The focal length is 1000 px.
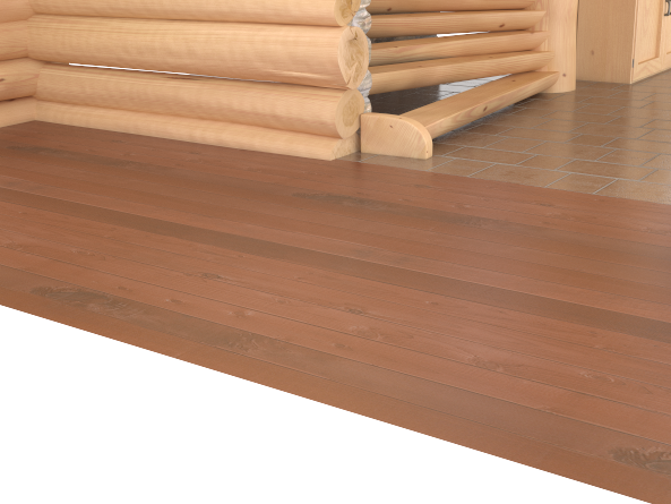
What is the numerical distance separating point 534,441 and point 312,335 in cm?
111

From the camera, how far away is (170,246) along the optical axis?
5.04 meters

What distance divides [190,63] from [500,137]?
2.35m

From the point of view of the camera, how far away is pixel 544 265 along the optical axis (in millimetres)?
4673

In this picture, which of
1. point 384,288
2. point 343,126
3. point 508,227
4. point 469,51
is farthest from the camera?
point 469,51

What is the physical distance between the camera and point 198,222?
544cm

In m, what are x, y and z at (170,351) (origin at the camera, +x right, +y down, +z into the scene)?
(-0.63, 0.38, 3.80)

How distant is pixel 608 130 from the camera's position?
300 inches

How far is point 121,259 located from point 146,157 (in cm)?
227

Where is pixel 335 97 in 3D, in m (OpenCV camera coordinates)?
(0.00, -1.04, 6.77)

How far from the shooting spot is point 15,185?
6311mm

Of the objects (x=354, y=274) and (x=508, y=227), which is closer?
(x=354, y=274)

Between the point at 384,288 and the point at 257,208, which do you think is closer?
the point at 384,288

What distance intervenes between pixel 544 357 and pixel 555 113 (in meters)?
4.98

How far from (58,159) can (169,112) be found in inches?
40.6

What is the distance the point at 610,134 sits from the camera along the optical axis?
24.6ft

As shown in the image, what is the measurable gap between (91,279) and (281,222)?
120 centimetres

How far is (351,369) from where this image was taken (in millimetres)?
3618

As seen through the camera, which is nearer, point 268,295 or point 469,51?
point 268,295

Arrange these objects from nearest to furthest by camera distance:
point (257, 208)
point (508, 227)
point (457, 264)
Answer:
1. point (457, 264)
2. point (508, 227)
3. point (257, 208)

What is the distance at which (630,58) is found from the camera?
9.69 metres

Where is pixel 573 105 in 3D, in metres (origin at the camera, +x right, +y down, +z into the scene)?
(2.05, -1.26, 8.66)

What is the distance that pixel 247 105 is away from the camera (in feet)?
23.5
